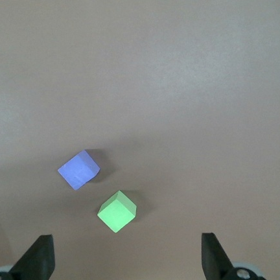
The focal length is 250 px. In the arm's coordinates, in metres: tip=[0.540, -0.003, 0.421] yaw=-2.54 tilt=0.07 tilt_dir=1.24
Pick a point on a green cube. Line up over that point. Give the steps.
Green cube: pixel (117, 211)
Spot straight below the gripper: (149, 142)
Error right in the image ~ -0.069 m
Error up in the image ~ -0.142 m
Image right, in the arm's axes = (cos(yaw), sin(yaw)) = (cos(-2.54), sin(-2.54)) = (-0.824, -0.566)
Image up, in the arm's axes = (-sin(yaw), cos(yaw)) = (0.566, -0.824)
Move = error right * image right + error up * image up = -0.069 * (-0.824, -0.566) + (-0.142) * (0.566, -0.824) = (-0.024, 0.156) m
New position = tip + move = (0.540, -0.003) + (-0.024, 0.156) = (0.516, 0.153) m
Length of the move = sqrt((-0.024)**2 + 0.156**2) = 0.158 m
Lined up before moving (within 0.02 m)? 0.158 >= 0.02, so no
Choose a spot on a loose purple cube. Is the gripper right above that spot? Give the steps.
Loose purple cube: pixel (79, 169)
Spot straight below the gripper: (149, 142)
Error right in the image ~ -0.148 m
Error up in the image ~ -0.048 m
Image right, in the arm's axes = (cos(yaw), sin(yaw)) = (cos(-2.54), sin(-2.54)) = (-0.824, -0.566)
Image up, in the arm's axes = (-sin(yaw), cos(yaw)) = (0.566, -0.824)
Move = error right * image right + error up * image up = -0.148 * (-0.824, -0.566) + (-0.048) * (0.566, -0.824) = (0.095, 0.123) m
New position = tip + move = (0.540, -0.003) + (0.095, 0.123) = (0.635, 0.120) m
Length of the move = sqrt(0.095**2 + 0.123**2) = 0.155 m
Lined up (within 0.02 m)? 0.155 >= 0.02, so no
